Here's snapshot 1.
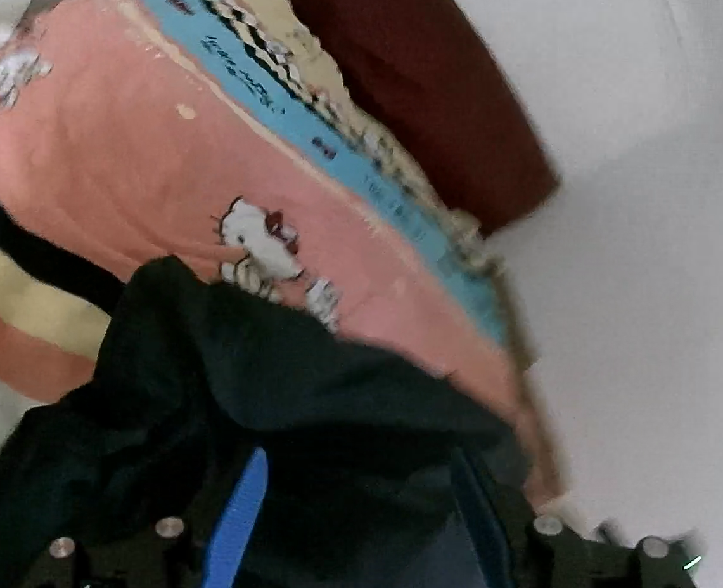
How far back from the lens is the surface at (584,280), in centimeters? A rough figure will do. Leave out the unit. 127
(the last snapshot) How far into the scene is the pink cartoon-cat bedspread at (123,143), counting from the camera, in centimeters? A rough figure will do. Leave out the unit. 36
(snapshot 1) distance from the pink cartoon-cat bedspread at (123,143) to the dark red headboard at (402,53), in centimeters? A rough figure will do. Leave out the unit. 110
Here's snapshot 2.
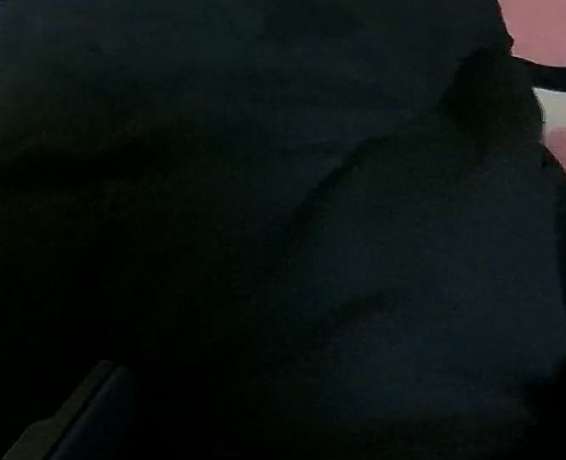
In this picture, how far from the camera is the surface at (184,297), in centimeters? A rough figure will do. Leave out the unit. 14
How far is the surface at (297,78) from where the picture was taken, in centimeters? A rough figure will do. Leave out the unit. 18
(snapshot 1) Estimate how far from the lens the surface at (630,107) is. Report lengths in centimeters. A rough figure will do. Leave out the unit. 130
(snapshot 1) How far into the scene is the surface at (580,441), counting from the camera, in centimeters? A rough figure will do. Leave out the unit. 97
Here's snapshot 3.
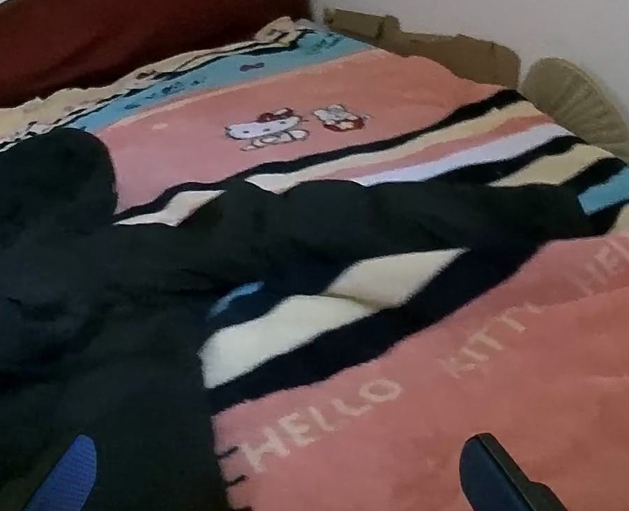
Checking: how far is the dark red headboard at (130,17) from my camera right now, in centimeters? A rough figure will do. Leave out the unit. 135
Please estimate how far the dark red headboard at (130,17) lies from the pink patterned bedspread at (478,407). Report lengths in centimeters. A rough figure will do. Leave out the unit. 169
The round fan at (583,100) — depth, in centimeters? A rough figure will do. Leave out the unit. 56
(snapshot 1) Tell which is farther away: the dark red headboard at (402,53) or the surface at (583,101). surface at (583,101)
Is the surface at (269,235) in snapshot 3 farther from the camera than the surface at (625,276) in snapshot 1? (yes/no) no
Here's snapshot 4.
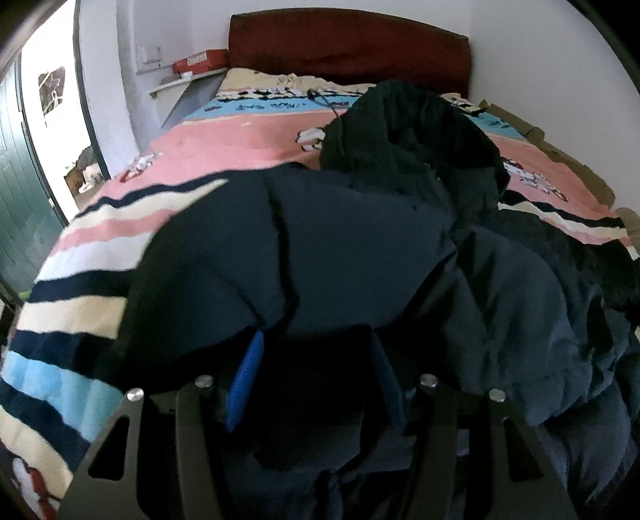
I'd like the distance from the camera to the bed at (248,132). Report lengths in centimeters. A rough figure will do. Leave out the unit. 48
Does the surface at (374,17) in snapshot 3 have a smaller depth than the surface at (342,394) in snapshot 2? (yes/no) no
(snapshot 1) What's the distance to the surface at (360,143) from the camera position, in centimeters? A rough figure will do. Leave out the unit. 111
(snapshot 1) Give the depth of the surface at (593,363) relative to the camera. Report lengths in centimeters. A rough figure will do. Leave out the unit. 108
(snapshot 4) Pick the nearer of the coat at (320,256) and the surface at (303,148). coat at (320,256)
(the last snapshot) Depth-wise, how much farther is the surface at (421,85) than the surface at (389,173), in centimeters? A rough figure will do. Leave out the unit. 83
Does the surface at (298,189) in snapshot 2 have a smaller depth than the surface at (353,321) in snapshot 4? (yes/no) no
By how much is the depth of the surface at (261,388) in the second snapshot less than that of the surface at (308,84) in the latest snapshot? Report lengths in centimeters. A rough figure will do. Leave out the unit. 85
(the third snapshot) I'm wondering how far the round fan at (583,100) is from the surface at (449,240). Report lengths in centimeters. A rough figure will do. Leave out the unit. 47
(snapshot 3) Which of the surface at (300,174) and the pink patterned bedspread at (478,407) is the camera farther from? surface at (300,174)
